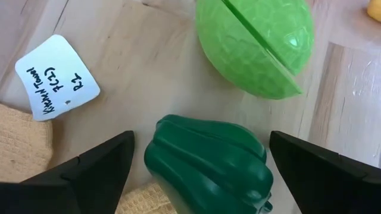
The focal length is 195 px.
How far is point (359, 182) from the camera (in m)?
0.06
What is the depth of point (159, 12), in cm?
12.0
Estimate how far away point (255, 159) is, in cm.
7.6
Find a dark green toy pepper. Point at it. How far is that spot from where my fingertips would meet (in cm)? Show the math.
Where the fingertips would meet: at (208, 139), depth ≈ 10.9 cm
Dark green toy pepper: at (208, 163), depth ≈ 7.5 cm
Ahead = object depth - fingertip depth = 7.5 - 10.9 = -3.4 cm
Right of the fingertips ≈ -0.3 cm
Down from the fingertips ≈ 0.4 cm
Total distance = √(ahead² + right² + down²) = √((-3.4)² + (-0.3)² + 0.4²) = 3.4 cm
